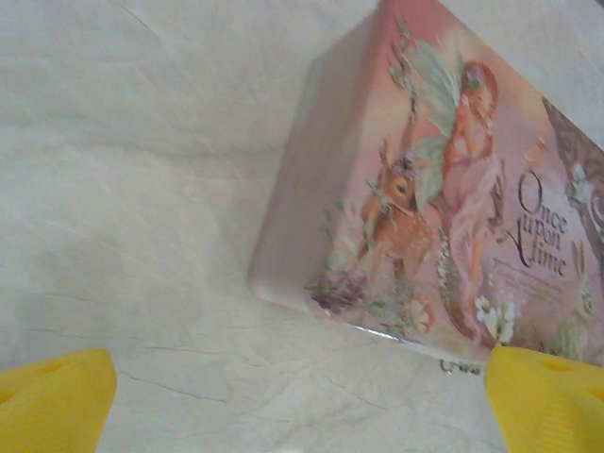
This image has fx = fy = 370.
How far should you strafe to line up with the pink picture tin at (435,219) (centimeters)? 6.8 right
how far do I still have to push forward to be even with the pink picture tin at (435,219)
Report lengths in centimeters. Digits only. 9.8
